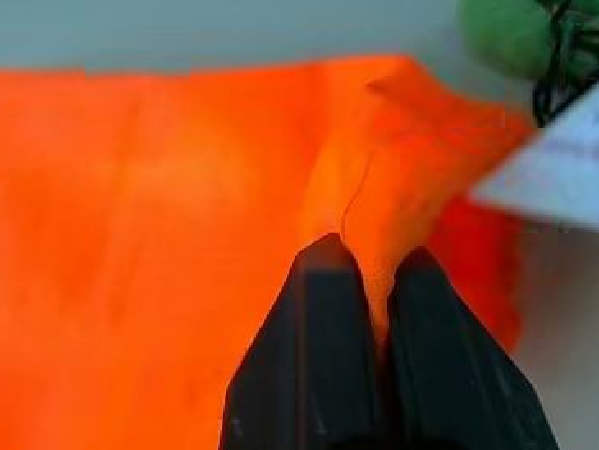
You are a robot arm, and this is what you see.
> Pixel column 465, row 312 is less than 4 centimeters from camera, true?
No
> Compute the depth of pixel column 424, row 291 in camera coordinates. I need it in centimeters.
7.3 centimeters
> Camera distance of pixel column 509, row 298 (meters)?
0.146 meters
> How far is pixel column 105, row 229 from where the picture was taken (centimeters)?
14.9 centimeters
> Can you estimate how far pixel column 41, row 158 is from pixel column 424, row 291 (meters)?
0.120 meters
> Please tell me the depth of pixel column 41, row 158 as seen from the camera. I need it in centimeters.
16.0 centimeters
